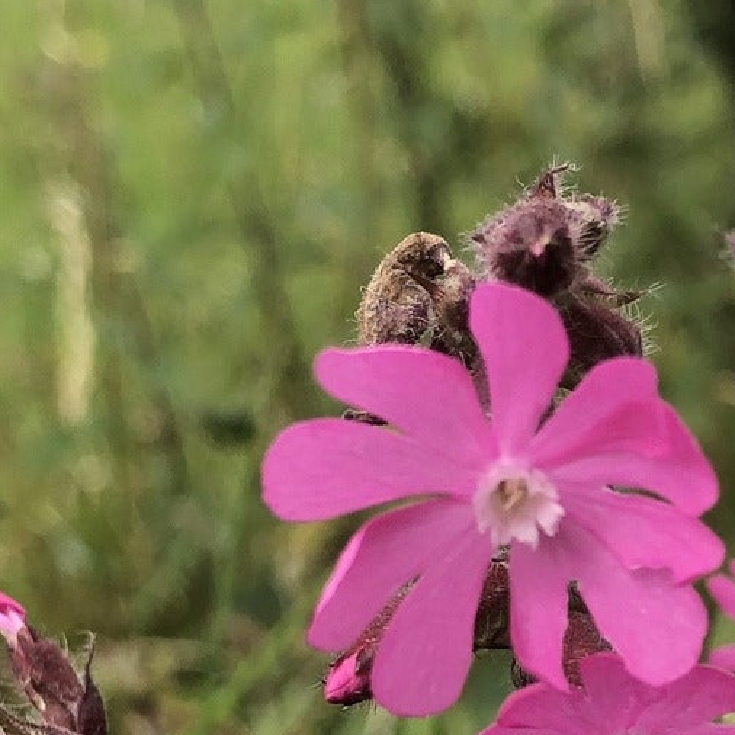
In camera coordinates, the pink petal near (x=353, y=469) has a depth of 5 in.
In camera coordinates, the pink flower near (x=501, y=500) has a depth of 5 in.
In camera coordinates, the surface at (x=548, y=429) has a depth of 5 in.
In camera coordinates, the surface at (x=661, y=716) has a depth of 5 in.
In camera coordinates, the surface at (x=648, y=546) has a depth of 5 in.
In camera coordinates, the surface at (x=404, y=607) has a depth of 5 in.
